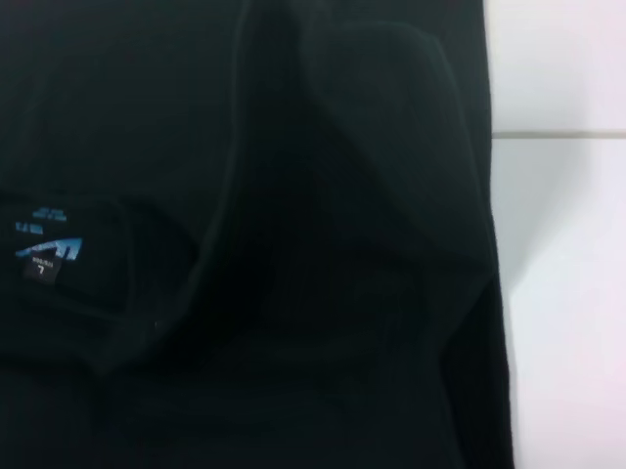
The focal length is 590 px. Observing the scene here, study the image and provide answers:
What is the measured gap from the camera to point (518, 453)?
217 mm

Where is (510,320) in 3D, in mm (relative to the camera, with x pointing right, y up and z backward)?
(79, -35, -248)

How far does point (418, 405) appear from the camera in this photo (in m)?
0.234

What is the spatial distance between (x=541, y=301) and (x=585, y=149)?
8.5cm

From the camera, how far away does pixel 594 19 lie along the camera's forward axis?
0.333 meters

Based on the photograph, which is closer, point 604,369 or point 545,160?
point 604,369

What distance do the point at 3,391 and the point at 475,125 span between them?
0.857 feet

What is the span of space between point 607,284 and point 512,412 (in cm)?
6.9

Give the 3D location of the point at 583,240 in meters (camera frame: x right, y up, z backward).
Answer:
(0.115, -0.002, -0.260)

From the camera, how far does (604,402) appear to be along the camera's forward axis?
0.223m

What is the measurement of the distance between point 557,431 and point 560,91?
0.175m

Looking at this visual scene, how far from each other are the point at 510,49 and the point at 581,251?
0.134 meters

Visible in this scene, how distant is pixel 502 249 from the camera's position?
0.266 metres

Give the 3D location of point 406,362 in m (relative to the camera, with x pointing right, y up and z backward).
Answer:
(0.036, -0.052, -0.244)

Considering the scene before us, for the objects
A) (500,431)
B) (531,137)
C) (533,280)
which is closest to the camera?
(500,431)

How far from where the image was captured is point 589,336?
9.35 inches

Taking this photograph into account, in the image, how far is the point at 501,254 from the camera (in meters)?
0.265

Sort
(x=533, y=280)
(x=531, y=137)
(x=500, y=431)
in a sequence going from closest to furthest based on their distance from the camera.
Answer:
(x=500, y=431) < (x=533, y=280) < (x=531, y=137)

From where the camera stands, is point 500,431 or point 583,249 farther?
point 583,249

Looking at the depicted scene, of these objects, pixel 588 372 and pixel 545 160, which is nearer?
pixel 588 372

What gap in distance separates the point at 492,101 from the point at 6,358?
275mm

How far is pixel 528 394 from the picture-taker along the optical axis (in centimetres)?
23.0

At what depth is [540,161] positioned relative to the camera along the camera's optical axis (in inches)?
11.29
